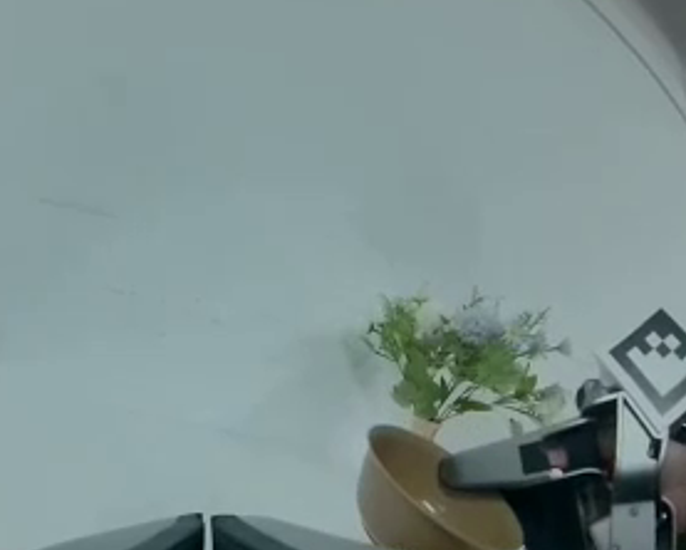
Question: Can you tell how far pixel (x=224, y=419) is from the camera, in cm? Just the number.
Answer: 57

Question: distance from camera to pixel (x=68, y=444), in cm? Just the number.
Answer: 33

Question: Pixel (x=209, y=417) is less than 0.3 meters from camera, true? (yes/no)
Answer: No

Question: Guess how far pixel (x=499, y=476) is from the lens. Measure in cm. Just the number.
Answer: 23

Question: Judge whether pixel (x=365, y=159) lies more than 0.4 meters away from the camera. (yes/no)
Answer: Yes

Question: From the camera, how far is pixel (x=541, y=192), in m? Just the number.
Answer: 0.89

